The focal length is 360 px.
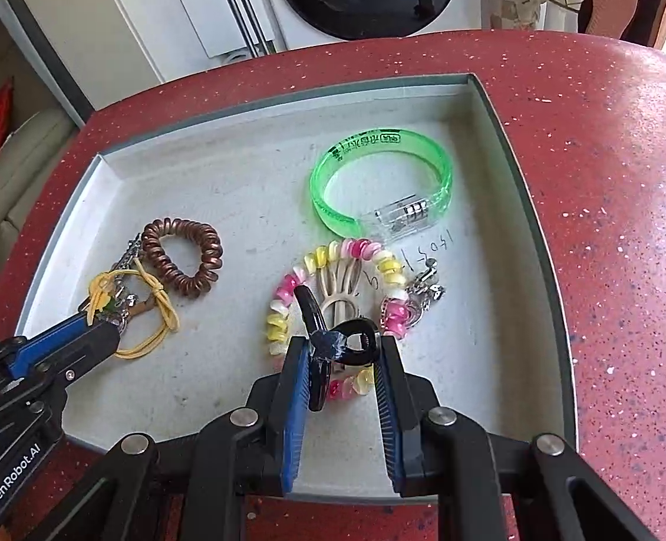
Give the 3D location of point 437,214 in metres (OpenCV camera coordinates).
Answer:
(0.050, -0.027, 0.168)

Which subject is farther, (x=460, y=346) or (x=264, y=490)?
(x=460, y=346)

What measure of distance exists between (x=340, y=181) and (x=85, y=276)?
19.8cm

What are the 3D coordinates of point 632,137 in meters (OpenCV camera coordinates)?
(0.210, -0.091, 0.176)

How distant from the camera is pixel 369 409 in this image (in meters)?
0.139

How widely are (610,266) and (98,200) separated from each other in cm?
35.3

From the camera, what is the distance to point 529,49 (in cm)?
24.6

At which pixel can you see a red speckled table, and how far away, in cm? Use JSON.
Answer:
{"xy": [645, 238], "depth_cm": 14.3}

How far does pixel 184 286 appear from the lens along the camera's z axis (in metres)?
0.180

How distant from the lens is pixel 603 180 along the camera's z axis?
16.8 centimetres

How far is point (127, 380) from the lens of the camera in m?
0.171

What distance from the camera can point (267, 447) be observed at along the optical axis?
7.2cm

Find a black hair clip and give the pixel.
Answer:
[350, 340]

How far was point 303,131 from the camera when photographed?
228 millimetres

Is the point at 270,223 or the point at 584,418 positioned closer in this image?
the point at 584,418

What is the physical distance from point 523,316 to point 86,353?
19.8 cm

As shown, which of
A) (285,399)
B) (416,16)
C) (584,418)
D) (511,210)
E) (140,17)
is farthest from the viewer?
(416,16)

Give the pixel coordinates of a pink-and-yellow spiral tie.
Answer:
(385, 268)

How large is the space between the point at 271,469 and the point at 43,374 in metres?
0.121

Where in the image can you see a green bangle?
(379, 185)

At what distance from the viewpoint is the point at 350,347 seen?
0.130 meters
